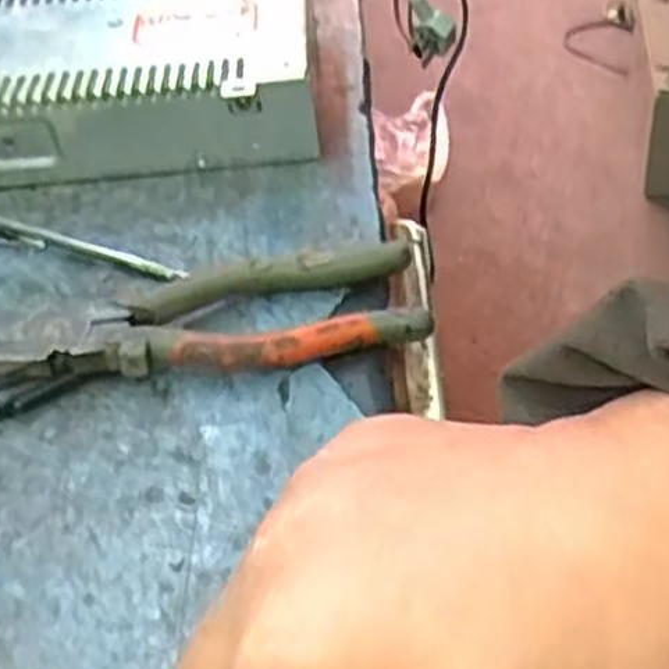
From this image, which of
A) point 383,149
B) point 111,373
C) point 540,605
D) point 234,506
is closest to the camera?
point 540,605

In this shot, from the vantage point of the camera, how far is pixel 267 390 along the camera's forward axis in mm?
420

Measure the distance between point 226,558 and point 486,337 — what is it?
4.035 feet

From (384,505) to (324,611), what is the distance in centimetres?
2.9

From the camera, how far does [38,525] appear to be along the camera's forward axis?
38.7 centimetres

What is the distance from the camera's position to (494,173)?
5.930ft

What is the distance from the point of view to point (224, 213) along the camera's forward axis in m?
0.500

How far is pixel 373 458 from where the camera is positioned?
9.38 inches

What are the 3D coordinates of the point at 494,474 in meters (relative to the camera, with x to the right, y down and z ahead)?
(0.035, 0.031, 0.224)

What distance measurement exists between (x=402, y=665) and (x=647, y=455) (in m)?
0.070

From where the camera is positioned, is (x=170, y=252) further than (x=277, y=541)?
Yes

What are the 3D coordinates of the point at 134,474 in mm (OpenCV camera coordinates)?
(-75, 53, 399)

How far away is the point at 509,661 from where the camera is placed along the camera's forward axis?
0.642ft

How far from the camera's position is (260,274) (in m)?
0.445

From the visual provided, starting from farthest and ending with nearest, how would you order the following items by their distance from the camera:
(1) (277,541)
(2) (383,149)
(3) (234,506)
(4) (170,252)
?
1. (2) (383,149)
2. (4) (170,252)
3. (3) (234,506)
4. (1) (277,541)

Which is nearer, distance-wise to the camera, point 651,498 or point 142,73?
point 651,498

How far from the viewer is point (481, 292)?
5.232 ft

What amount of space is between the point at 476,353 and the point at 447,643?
1.383 metres

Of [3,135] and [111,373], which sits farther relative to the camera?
[3,135]

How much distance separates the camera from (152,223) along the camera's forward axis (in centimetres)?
50.2

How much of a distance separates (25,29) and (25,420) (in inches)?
9.04

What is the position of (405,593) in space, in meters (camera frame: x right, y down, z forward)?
(0.014, 0.051, 0.201)

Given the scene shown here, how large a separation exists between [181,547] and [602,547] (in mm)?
205
